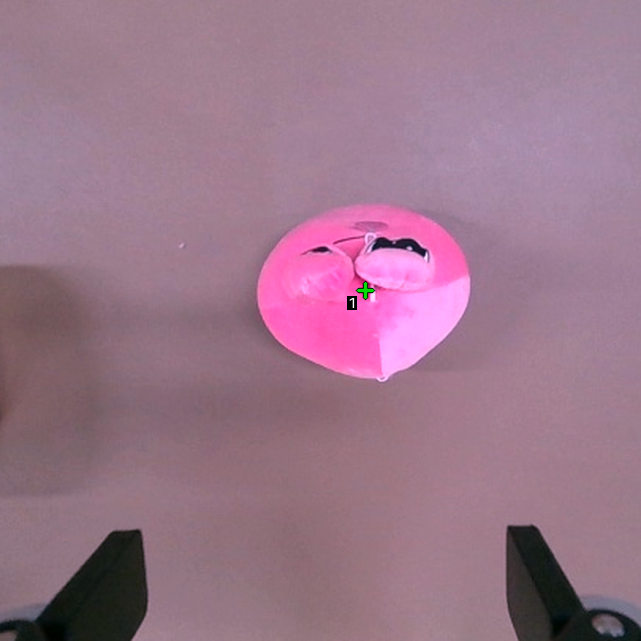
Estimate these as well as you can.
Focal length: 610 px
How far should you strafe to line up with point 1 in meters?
Right by 0.01 m
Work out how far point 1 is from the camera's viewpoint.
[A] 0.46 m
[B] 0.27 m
A
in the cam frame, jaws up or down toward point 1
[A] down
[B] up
B
